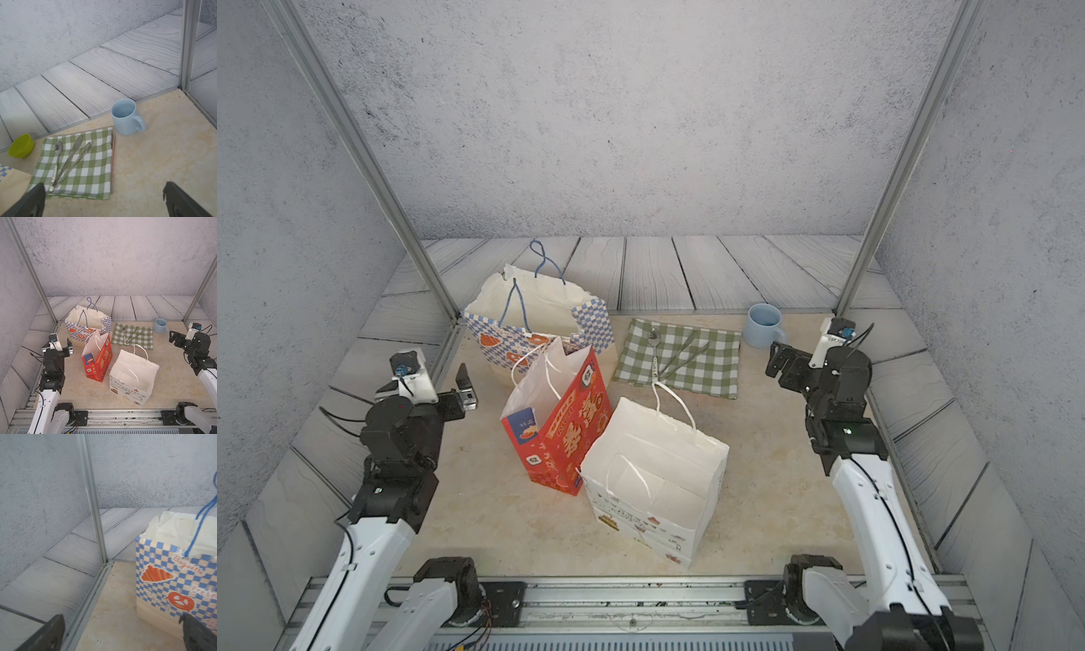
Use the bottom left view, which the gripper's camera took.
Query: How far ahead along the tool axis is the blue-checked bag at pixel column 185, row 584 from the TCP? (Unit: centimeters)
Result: Around 9.0 cm forward.
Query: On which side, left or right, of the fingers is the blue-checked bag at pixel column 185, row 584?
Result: Looks like right.
